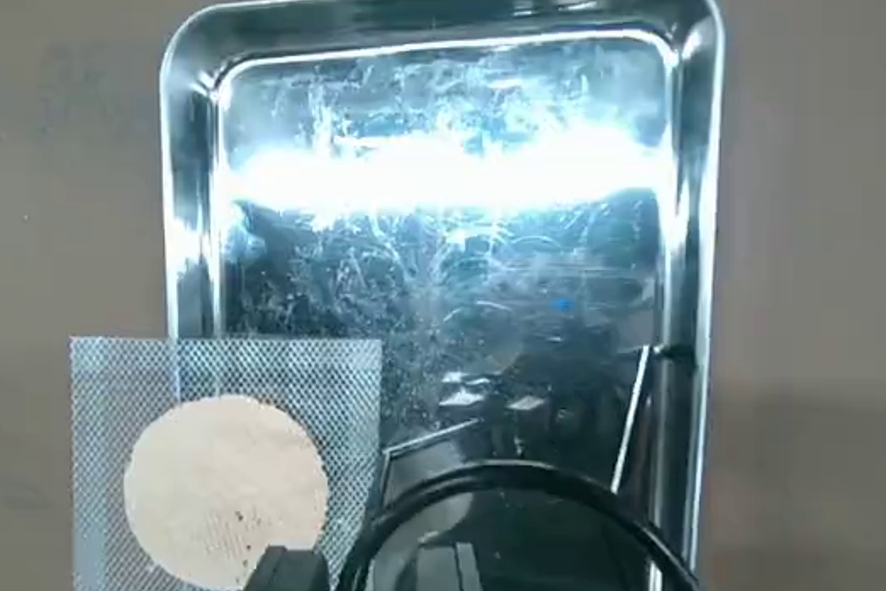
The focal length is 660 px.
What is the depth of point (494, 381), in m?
0.258
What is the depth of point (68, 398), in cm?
30.7
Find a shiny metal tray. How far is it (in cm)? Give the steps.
Location: (460, 170)
Endpoints: (167, 237), (712, 262)
Size in the image = sqrt((712 - 167)**2 + (262 - 237)**2) = 546 px
True size ~ 20.3 cm
Distance from the camera = focal length * true size / size in the image = 660 * 20.3 / 546 = 24.5 cm
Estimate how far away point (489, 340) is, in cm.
25.6
